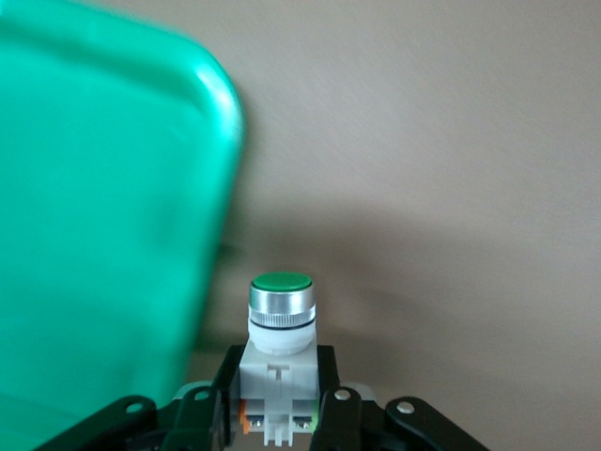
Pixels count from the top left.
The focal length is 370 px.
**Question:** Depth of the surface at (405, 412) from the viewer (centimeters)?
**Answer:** Approx. 10.6 cm.

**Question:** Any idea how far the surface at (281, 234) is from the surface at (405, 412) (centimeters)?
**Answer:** Approx. 11.0 cm.

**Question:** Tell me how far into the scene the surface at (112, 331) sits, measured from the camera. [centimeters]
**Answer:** Approx. 21.3 cm.

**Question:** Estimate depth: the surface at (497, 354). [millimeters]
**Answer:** Approx. 200 mm.

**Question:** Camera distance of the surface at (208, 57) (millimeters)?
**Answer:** Approx. 161 mm.

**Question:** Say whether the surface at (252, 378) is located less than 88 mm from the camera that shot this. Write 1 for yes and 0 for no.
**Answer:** 0

